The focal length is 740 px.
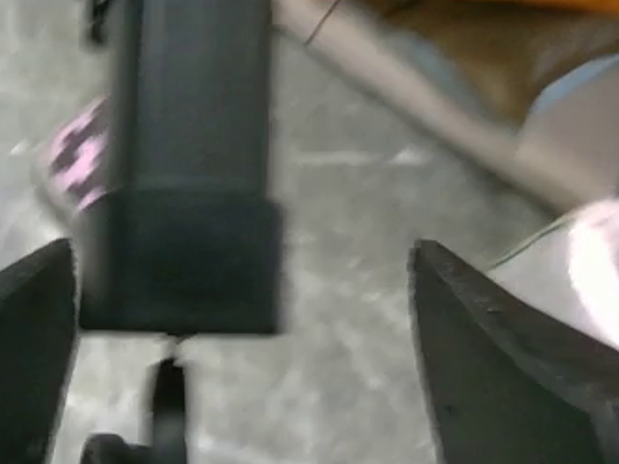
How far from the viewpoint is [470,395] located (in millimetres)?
113

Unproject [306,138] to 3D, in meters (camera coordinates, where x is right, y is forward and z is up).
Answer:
(-0.002, 0.463, 0.060)

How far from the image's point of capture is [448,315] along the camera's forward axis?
12.6 cm

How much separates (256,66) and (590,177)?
0.455 metres

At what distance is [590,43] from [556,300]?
0.723ft

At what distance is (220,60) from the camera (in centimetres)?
8.7

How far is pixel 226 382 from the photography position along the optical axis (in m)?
0.384

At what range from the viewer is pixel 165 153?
84 millimetres

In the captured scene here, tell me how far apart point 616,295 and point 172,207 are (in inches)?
13.65

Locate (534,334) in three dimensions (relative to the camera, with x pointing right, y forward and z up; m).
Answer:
(0.029, 0.098, -0.013)

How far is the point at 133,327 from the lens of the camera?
0.081 m

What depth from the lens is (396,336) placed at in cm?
43.5

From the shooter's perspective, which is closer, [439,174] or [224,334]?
[224,334]

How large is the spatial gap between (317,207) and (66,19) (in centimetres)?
19.0

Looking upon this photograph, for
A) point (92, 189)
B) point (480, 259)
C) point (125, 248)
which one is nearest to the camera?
point (125, 248)

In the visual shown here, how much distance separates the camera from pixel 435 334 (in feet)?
0.447

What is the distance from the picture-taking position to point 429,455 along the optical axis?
415 millimetres

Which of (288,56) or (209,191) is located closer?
(209,191)

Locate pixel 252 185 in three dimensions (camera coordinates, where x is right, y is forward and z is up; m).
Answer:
(-0.007, 0.084, 0.005)

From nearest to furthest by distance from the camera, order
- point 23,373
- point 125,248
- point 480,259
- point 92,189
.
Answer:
point 125,248
point 23,373
point 92,189
point 480,259

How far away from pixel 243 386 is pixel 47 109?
187 mm

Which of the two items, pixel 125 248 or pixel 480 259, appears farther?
pixel 480 259

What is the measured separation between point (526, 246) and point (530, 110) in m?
0.094
